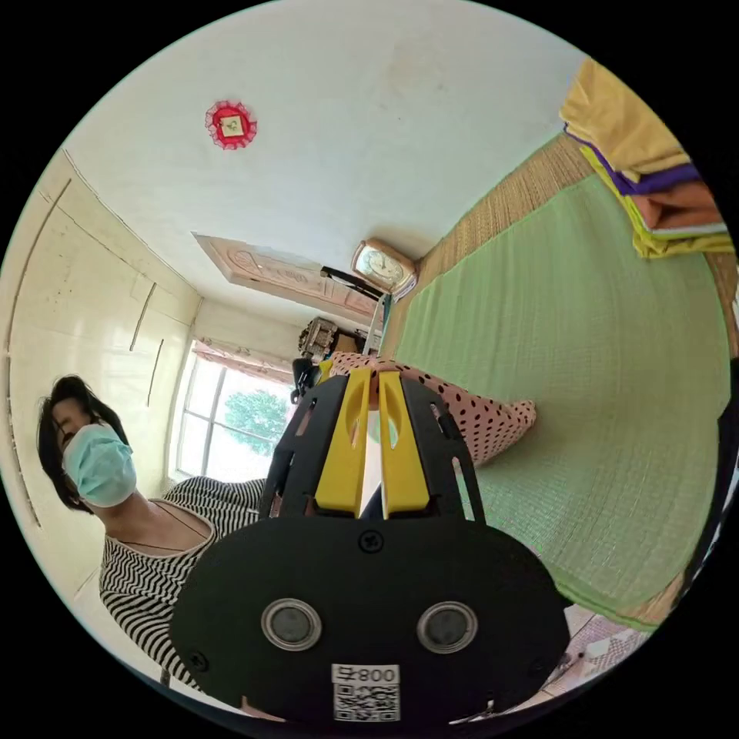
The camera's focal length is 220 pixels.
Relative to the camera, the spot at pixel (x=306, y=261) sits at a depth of 152.5 cm.
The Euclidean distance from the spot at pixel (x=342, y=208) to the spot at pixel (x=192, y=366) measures 369.1 cm.
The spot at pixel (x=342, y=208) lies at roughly 83.8 cm from the camera.
